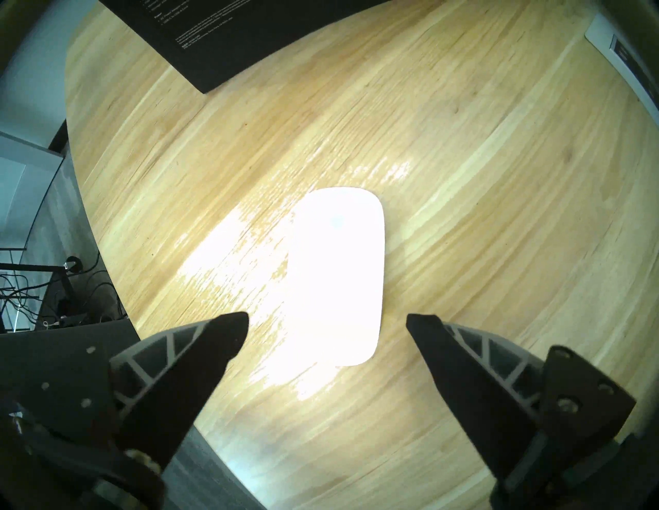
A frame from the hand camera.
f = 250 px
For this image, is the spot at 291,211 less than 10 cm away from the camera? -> no
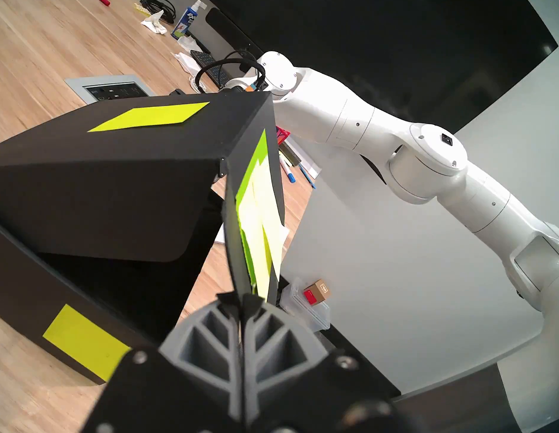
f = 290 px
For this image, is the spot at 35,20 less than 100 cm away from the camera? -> yes
